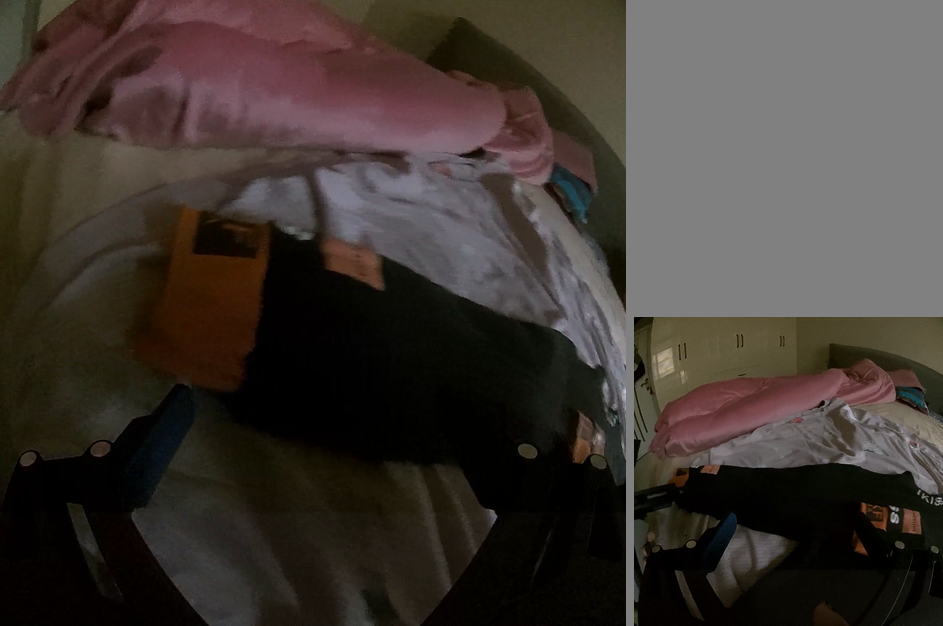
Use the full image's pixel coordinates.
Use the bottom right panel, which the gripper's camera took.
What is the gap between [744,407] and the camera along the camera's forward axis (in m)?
0.419

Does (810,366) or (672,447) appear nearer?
(672,447)

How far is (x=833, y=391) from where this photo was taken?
61.7cm

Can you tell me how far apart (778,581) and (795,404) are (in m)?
0.521

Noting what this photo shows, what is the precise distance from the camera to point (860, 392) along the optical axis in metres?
0.702

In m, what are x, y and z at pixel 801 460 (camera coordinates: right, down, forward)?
(0.027, -0.023, 0.305)

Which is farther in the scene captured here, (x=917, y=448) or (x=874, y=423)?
(x=874, y=423)

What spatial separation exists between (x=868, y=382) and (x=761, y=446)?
948 mm

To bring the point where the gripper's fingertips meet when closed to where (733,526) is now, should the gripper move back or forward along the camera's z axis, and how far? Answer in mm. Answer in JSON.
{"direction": "back", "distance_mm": 23}

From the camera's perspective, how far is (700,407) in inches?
16.11

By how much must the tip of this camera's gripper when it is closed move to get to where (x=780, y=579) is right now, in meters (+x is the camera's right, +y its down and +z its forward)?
(-0.017, 0.082, 0.001)

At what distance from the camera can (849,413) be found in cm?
49.8

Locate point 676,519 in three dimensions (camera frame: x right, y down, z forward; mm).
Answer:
(-202, 85, 195)

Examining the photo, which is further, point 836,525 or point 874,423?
point 874,423

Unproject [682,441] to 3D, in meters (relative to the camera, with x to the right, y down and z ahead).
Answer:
(-0.303, -0.086, 0.329)

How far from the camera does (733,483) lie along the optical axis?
0.259 meters

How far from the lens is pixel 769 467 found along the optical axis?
11.86 inches

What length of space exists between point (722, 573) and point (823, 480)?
0.207m

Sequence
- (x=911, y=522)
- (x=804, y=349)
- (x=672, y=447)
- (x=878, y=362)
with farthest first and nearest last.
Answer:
(x=804, y=349)
(x=878, y=362)
(x=672, y=447)
(x=911, y=522)

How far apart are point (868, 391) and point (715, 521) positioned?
1022 millimetres

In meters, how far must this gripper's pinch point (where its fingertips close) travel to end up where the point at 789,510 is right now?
0.081

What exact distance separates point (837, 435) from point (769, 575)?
15.14 inches

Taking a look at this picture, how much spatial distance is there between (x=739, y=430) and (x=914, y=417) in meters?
1.140

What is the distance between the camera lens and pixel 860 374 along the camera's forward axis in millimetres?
915

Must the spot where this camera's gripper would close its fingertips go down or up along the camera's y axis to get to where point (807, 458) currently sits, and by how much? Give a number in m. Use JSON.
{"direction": "up", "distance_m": 0.066}

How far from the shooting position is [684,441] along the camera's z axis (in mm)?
334

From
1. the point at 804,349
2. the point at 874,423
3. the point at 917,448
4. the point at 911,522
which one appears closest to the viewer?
the point at 911,522
